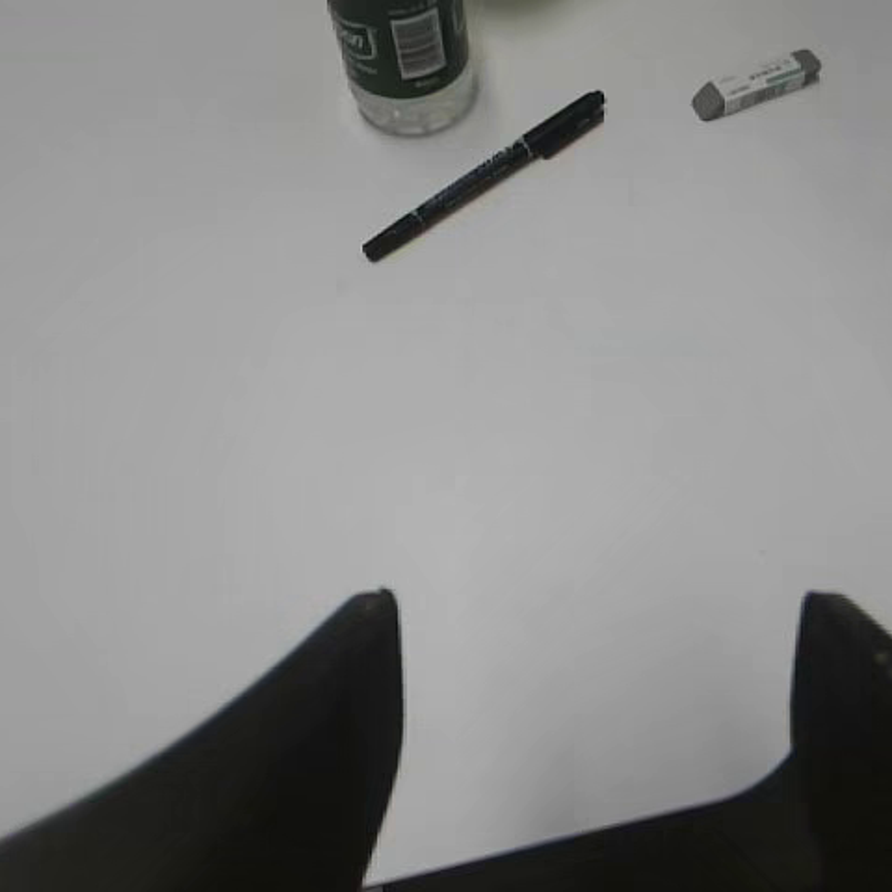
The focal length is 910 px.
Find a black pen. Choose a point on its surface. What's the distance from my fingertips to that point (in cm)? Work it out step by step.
Where the fingertips would meet: pixel (593, 652), depth ≈ 12.0 cm
Black pen: pixel (580, 116), depth ≈ 44.1 cm
Forward = object depth - fingertip depth = 44.1 - 12.0 = 32.1 cm
Right of the fingertips ≈ 0.0 cm
Down from the fingertips ≈ -17.4 cm
Straight-line distance = √(forward² + right² + down²) = √(32.1² + 0.0² + (-17.4)²) = 36.5 cm
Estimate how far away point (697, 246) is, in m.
0.41
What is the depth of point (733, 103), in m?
0.45
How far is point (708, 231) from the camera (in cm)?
42.0
